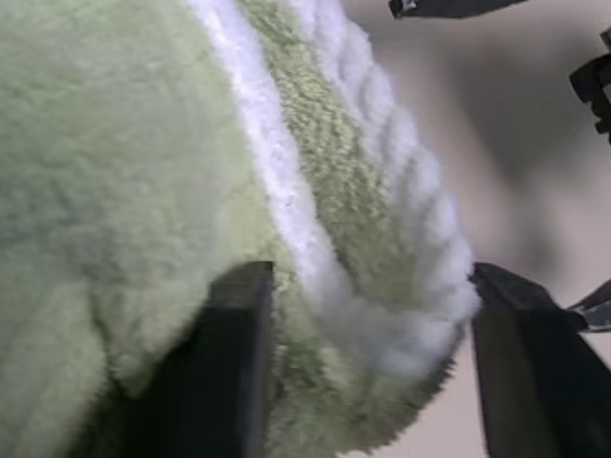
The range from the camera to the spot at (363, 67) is 127 mm.
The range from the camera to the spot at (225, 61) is 123 mm.
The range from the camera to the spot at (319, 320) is 108 mm.
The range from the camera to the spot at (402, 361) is 103 mm.
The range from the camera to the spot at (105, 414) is 89 mm.
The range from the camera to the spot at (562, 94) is 278 mm.
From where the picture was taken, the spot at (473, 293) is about 110 mm away.
